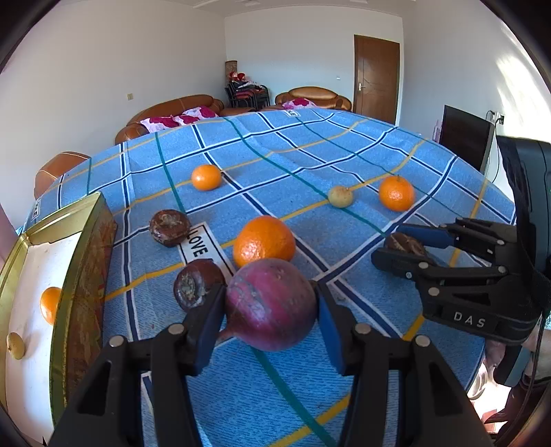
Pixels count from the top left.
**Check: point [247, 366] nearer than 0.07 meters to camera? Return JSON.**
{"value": false}

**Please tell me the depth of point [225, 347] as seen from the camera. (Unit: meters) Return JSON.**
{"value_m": 0.12}

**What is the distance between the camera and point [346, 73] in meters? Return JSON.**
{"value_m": 2.86}

